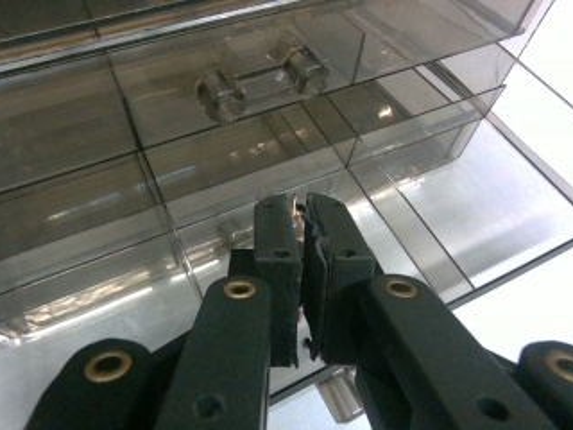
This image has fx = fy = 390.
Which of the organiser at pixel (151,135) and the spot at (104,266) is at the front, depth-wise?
The organiser at pixel (151,135).

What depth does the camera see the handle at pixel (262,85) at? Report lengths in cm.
Around 10.5cm.

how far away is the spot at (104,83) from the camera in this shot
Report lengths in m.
Around 0.091m.

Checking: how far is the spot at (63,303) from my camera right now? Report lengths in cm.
Around 15.2cm.

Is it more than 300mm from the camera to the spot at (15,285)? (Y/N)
N.

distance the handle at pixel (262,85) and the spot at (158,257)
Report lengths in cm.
Around 9.6cm.

